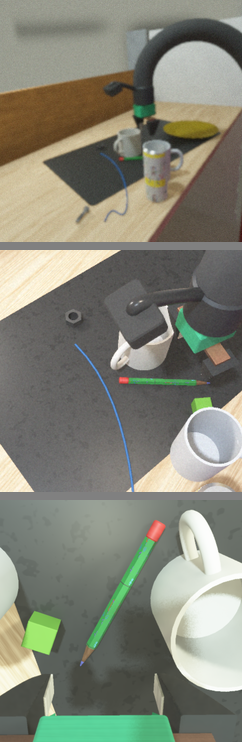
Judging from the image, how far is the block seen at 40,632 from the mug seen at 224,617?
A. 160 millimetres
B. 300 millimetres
A
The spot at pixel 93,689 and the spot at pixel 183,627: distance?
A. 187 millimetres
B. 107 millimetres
B
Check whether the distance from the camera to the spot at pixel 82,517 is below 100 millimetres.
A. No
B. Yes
A
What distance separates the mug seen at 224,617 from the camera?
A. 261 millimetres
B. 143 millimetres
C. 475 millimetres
A
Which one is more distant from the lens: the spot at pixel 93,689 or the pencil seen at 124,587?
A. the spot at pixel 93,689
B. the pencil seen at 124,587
A
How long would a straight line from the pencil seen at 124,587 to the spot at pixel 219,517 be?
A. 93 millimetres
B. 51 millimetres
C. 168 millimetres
A
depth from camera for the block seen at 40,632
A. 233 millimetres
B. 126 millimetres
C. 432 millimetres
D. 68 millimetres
A
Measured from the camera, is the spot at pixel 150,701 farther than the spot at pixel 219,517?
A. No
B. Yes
B
